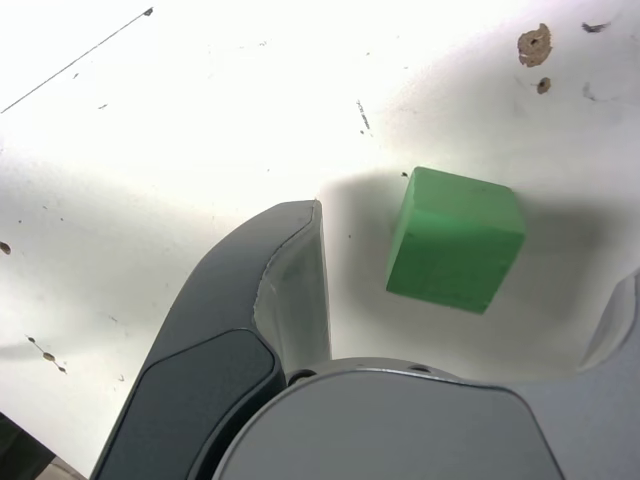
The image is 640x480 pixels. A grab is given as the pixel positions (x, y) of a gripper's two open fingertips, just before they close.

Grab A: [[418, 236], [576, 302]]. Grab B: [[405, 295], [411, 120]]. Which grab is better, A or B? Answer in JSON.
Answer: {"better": "B", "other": "finger_hits_object"}

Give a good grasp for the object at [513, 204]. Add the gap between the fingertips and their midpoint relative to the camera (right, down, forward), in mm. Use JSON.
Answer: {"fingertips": [[364, 190], [525, 265]], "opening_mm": 79, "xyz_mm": [56, -5, 170]}

